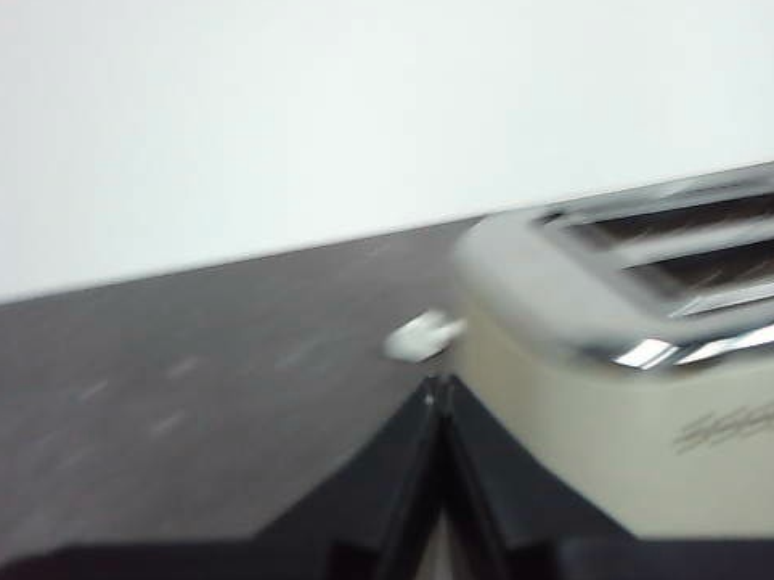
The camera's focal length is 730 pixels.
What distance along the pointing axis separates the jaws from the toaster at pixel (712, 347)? 0.111 meters
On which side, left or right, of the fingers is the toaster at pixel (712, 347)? right
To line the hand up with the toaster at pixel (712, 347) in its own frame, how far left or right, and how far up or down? 0.094 meters to the right / 0.048 meters down
